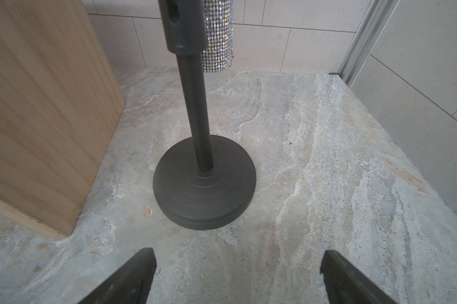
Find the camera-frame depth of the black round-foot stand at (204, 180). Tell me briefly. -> Maybe 184 mm.
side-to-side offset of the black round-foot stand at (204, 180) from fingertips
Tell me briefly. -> Probably 36 mm to the left.
